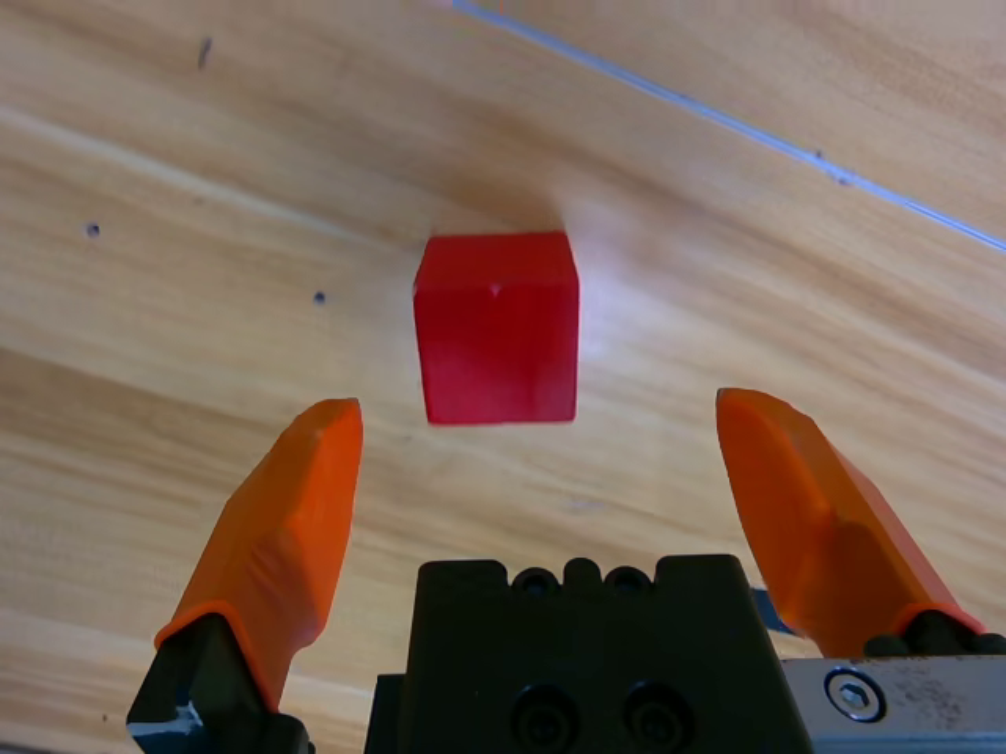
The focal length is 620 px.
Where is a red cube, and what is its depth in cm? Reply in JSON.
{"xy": [497, 329], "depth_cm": 15.0}
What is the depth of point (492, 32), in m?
0.153
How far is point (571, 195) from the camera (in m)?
0.174
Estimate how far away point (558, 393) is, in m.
0.159
